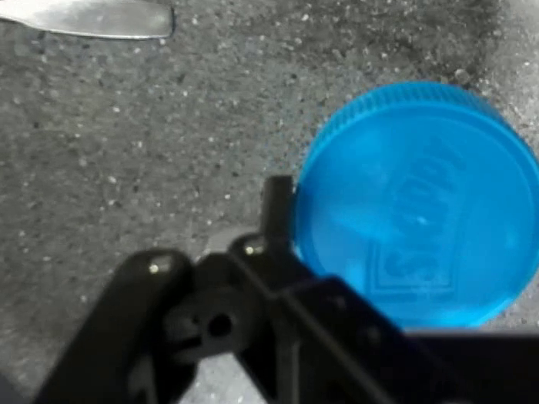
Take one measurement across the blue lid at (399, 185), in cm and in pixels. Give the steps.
Actual size: about 6.9 cm
Edge pixels: (320, 130), (531, 278)
Size in pixels = sqrt((531 - 320)^2 + (278 - 130)^2) = 258 px
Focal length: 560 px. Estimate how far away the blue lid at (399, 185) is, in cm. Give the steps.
Depth = focal length * actual size / size in pixels = 560 * 6.9 / 258 = 15.0 cm
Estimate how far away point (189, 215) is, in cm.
24.9
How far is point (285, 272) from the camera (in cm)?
11.0
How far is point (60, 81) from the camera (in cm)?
23.3
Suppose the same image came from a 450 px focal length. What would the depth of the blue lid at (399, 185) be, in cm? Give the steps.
Depth = focal length * actual size / size in pixels = 450 * 6.9 / 258 = 12.0 cm
